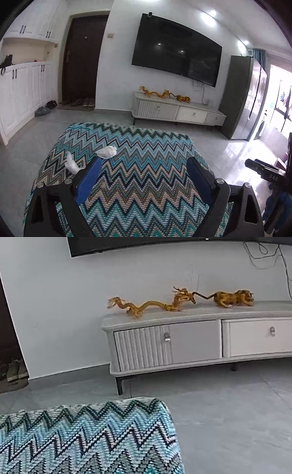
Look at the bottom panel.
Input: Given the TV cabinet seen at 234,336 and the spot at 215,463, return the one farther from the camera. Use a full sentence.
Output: Of the TV cabinet seen at 234,336 and the spot at 215,463, the more remote from the camera is the TV cabinet seen at 234,336.
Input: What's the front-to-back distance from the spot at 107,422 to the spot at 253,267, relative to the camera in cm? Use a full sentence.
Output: The front-to-back separation from the spot at 107,422 back to the spot at 253,267 is 121 centimetres.
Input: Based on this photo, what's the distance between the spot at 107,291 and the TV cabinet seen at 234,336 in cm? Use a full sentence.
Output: The distance of the spot at 107,291 from the TV cabinet seen at 234,336 is about 78 centimetres.
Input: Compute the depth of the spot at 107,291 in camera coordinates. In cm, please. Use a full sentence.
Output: The distance between the lens and the spot at 107,291 is 164 centimetres.
